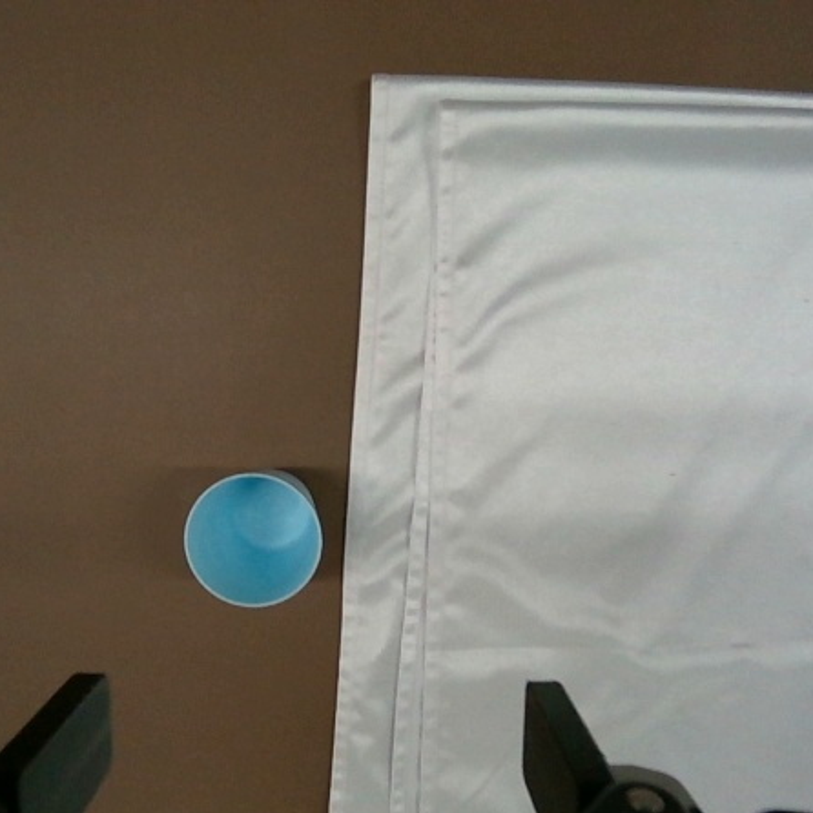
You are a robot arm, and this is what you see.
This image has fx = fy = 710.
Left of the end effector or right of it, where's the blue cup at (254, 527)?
Left
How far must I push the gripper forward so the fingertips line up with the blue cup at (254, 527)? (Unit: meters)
About 0.31 m
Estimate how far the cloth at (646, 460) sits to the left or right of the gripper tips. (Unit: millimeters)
Right by 198 mm
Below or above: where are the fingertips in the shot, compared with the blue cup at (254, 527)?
Below
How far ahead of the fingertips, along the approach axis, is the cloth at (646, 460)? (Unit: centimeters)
About 31 cm
